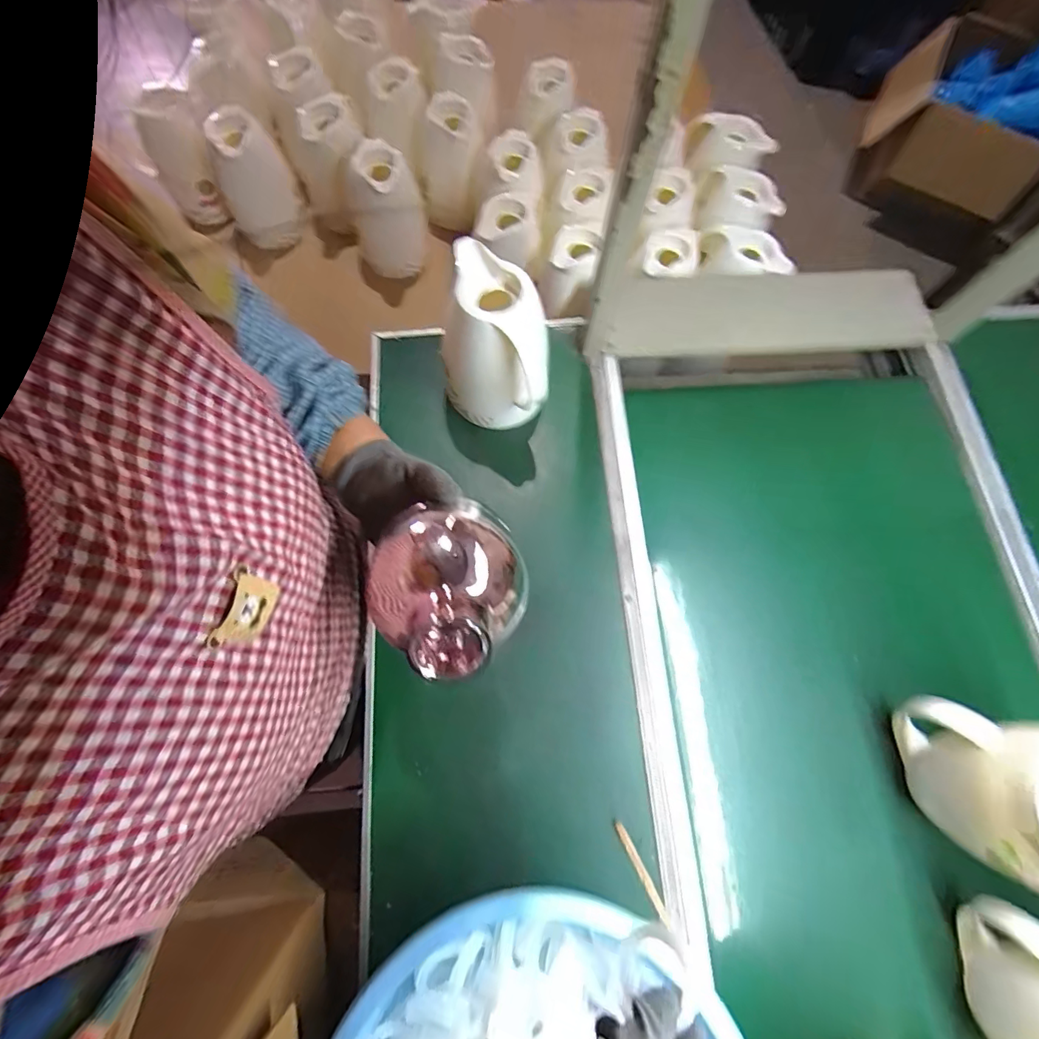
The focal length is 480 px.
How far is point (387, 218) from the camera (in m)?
0.863
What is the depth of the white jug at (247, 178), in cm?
93.8
